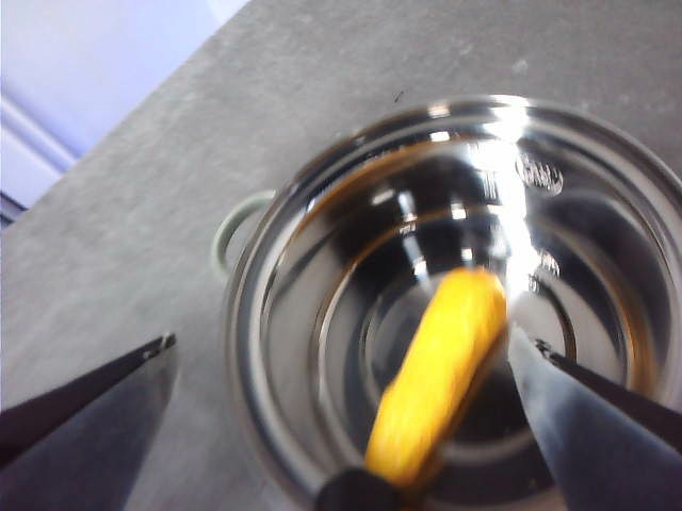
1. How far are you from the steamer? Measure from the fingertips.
17.5 centimetres
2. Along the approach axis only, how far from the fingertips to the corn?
10.5 centimetres
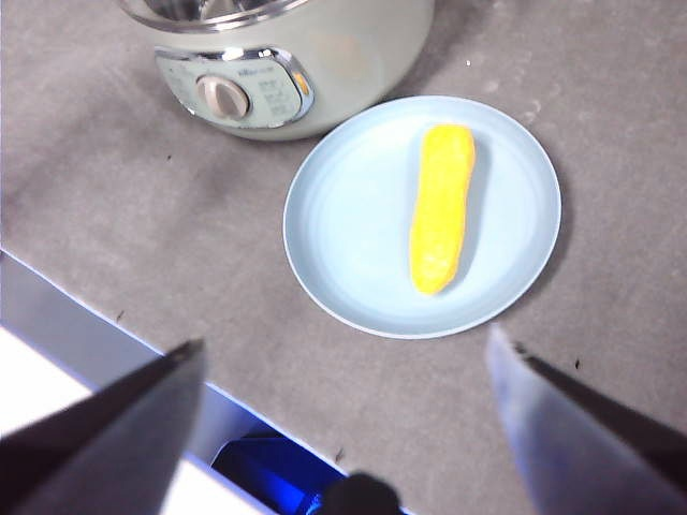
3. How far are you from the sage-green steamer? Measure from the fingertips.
28.0 centimetres
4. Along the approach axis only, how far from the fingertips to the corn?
20.7 centimetres
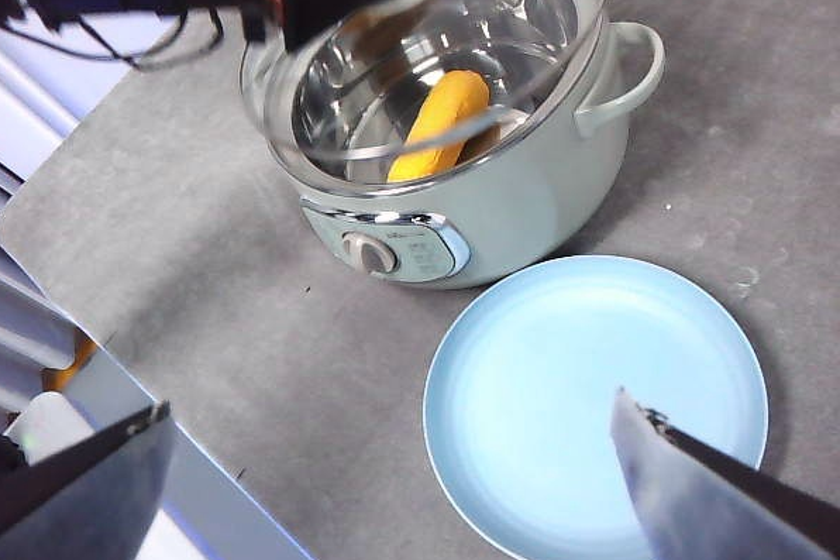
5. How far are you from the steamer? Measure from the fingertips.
28.5 centimetres
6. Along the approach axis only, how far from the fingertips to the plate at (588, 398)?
23.7 centimetres
